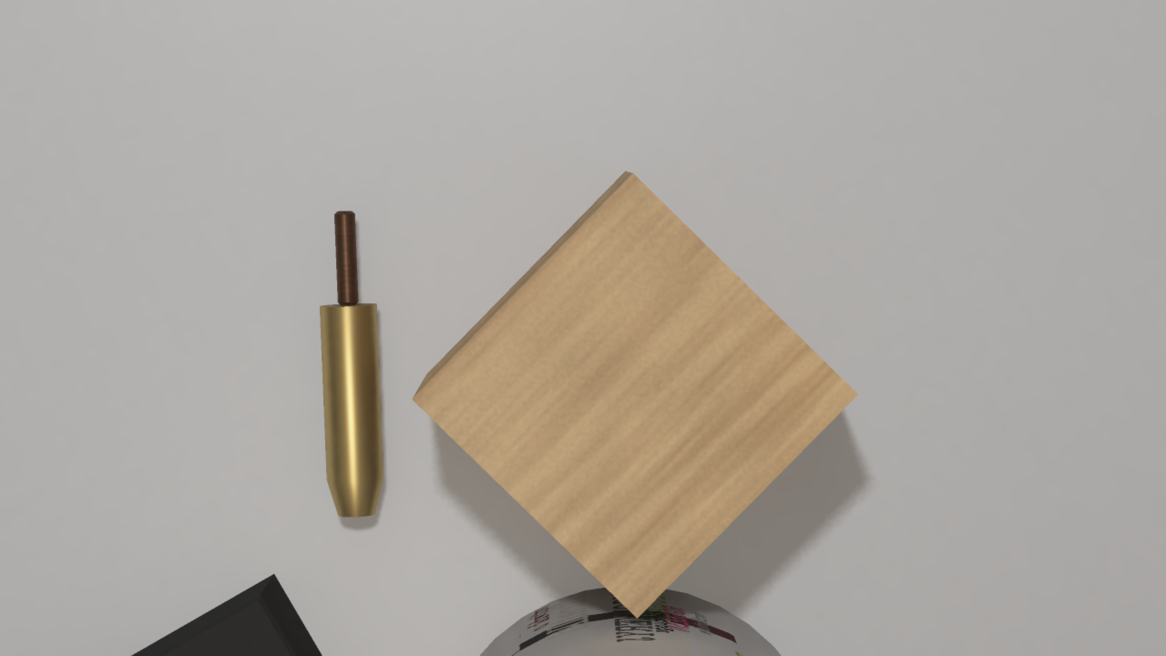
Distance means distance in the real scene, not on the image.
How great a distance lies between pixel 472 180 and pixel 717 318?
0.07 meters

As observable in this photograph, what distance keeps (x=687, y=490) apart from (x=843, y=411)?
0.212 ft

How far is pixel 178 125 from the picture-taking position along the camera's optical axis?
0.54 meters

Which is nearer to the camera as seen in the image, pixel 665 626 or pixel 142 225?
pixel 665 626

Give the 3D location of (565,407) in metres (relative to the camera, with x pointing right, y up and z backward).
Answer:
(-0.003, -0.014, -0.484)

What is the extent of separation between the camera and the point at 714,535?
48.5cm

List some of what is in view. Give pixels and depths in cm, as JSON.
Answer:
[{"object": "block", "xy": [632, 394], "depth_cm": 48.4}]

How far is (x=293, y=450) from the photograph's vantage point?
53.9cm

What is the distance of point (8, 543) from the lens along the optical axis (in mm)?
539

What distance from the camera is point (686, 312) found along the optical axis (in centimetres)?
48.3

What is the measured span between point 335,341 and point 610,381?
0.07 meters

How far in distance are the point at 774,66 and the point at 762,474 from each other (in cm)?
9.1

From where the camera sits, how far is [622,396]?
1.587 ft

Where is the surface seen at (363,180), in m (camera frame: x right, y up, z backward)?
(-0.042, 0.028, -0.536)

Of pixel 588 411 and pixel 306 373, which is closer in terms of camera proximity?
pixel 588 411

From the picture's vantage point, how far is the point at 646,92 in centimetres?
53.5

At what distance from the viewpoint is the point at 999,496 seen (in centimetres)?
54.1
